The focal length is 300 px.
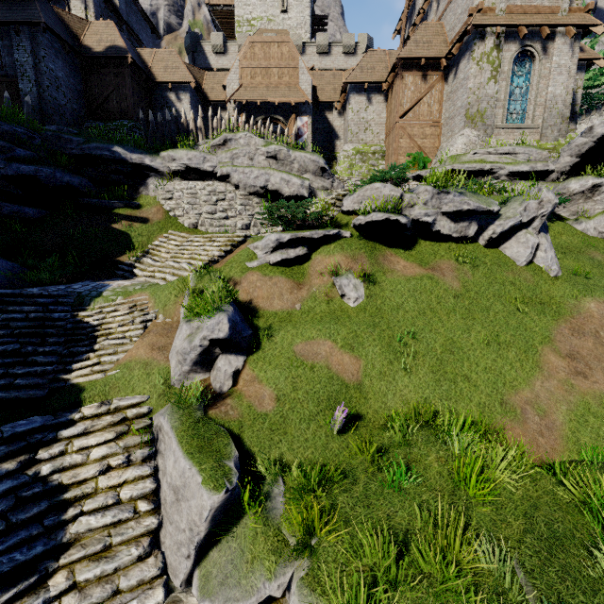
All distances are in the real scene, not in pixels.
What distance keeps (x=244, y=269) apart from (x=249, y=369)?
148 inches

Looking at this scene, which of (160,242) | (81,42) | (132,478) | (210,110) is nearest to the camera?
(132,478)

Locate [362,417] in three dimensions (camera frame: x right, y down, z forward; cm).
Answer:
(151, 287, 749)

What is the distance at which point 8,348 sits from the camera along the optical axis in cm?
787

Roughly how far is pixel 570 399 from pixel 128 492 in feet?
33.1

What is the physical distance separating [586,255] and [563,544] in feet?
39.0

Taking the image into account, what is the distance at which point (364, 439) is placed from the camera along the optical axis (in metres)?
7.02

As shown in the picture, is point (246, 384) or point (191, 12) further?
point (191, 12)

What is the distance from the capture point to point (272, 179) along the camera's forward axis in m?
15.6

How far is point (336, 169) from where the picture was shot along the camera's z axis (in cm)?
2567

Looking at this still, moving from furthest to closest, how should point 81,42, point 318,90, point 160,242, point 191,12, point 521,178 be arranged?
point 191,12, point 318,90, point 81,42, point 521,178, point 160,242

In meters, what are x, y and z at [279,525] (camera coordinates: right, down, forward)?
(-0.39, 3.91, 5.29)

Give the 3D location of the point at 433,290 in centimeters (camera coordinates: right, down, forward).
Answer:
(428, -38, 983)

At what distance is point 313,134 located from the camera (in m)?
26.0

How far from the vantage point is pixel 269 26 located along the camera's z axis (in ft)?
129

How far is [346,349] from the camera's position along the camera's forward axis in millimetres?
8328

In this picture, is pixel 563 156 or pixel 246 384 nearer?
pixel 246 384

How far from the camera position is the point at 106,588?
4973mm

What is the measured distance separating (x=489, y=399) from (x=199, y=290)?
844 centimetres

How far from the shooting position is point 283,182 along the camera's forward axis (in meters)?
15.8

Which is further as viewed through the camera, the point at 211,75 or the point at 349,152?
the point at 211,75

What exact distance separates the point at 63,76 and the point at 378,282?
2301cm

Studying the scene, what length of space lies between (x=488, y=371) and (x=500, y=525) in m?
3.85
